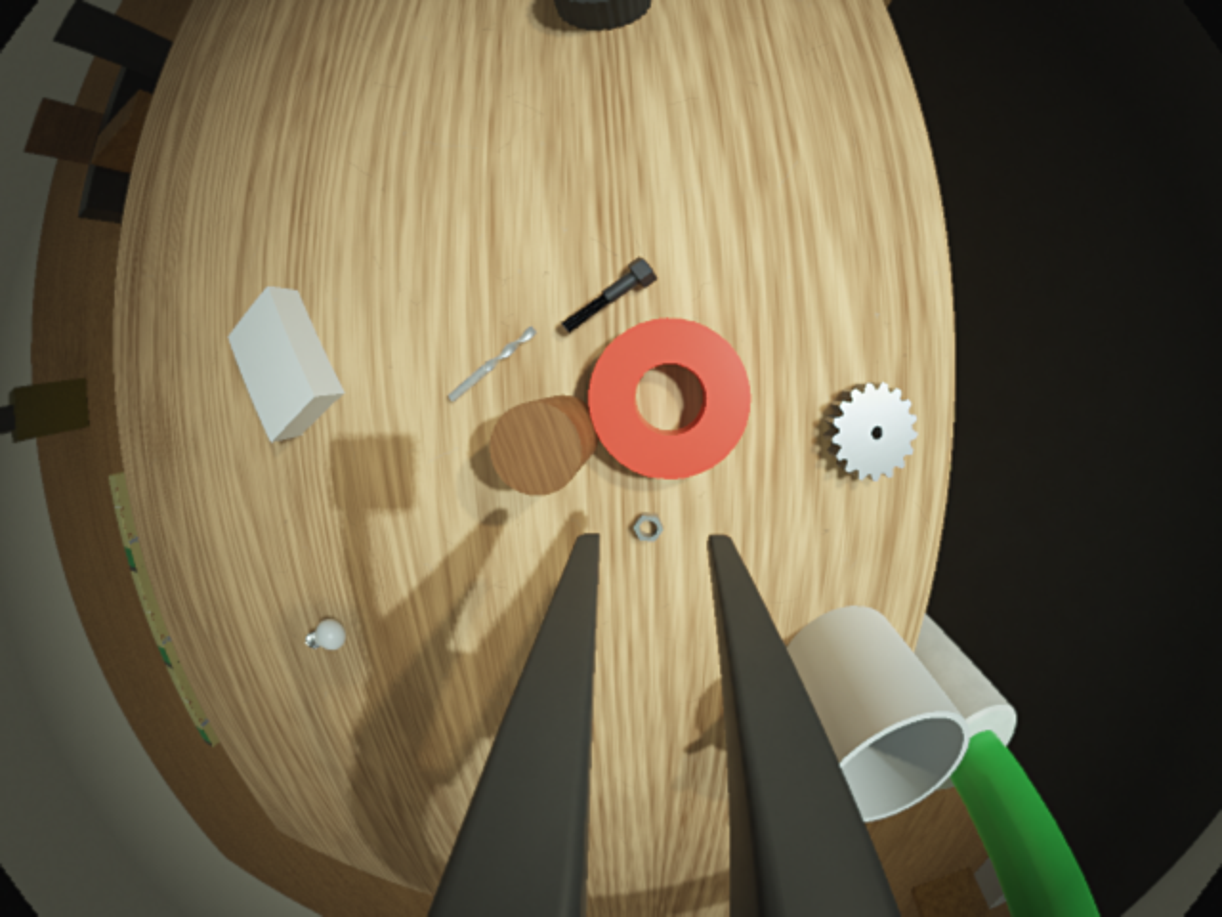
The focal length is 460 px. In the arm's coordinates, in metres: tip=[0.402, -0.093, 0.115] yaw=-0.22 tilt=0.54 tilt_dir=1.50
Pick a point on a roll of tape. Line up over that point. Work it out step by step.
Roll of tape: at (688, 444)
Spot straight below the gripper: (657, 475)
Gap right in the image ≈ 0.013 m
Gap up in the image ≈ 0.014 m
Image right, in the arm's axes = (cos(yaw), sin(yaw)) = (cos(-0.22), sin(-0.22)) = (0.976, -0.218)
Image up, in the arm's axes = (-sin(yaw), cos(yaw)) = (0.218, 0.976)
Move = gap right × image right + gap up × image up = 0.013 × (0.976, -0.218) + 0.014 × (0.218, 0.976) = (0.016, 0.011) m
Target = tip + move = (0.402, -0.093) + (0.016, 0.011) = (0.418, -0.082) m
Length of the move = √(0.016² + 0.011²) = 0.019 m
Lined up before moving (within 0.02 m)? 0.019 < 0.02, so yes
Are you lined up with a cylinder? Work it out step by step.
Cylinder: at (543, 444)
Spot straight below the gripper: (657, 475)
Gap right in the image ≈ -0.043 m
Gap up in the image ≈ 0.018 m
Image right, in the arm's axes = (cos(yaw), sin(yaw)) = (cos(-0.22), sin(-0.22)) = (0.976, -0.218)
Image up, in the arm's axes = (-sin(yaw), cos(yaw)) = (0.218, 0.976)
Move = gap right × image right + gap up × image up = -0.043 × (0.976, -0.218) + 0.018 × (0.218, 0.976) = (-0.038, 0.027) m
Target = tip + move = (0.402, -0.093) + (-0.038, 0.027) = (0.364, -0.066) m
Length of the move = √((-0.038)² + 0.027²) = 0.047 m
Lined up (within 0.02 m)? 0.047 ≥ 0.02, so no
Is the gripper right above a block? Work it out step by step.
Block: at (283, 363)
Spot straight below the gripper: (657, 475)
Gap right in the image ≈ -0.205 m
Gap up in the image ≈ 0.057 m
Image right, in the arm's axes = (cos(yaw), sin(yaw)) = (cos(-0.22), sin(-0.22)) = (0.976, -0.218)
Image up, in the arm's axes = (-sin(yaw), cos(yaw)) = (0.218, 0.976)
Move = gap right × image right + gap up × image up = -0.205 × (0.976, -0.218) + 0.057 × (0.218, 0.976) = (-0.188, 0.100) m
Target = tip + move = (0.402, -0.093) + (-0.188, 0.100) = (0.214, 0.007) m
Length of the move = √((-0.188)² + 0.100²) = 0.213 m
Lined up (within 0.02 m)? 0.213 ≥ 0.02, so no
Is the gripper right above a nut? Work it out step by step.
Nut: at (648, 535)
Spot straight below the gripper: (657, 475)
Gap right in the image ≈ -0.004 m
Gap up in the image ≈ -0.035 m
Image right, in the arm's axes = (cos(yaw), sin(yaw)) = (cos(-0.22), sin(-0.22)) = (0.976, -0.218)
Image up, in the arm's axes = (-sin(yaw), cos(yaw)) = (0.218, 0.976)
Move = gap right × image right + gap up × image up = -0.004 × (0.976, -0.218) + (-0.035) × (0.218, 0.976) = (-0.012, -0.033) m
Target = tip + move = (0.402, -0.093) + (-0.012, -0.033) = (0.390, -0.126) m
Length of the move = √((-0.012)² + (-0.033)²) = 0.035 m
Lined up (within 0.02 m)? 0.035 ≥ 0.02, so no
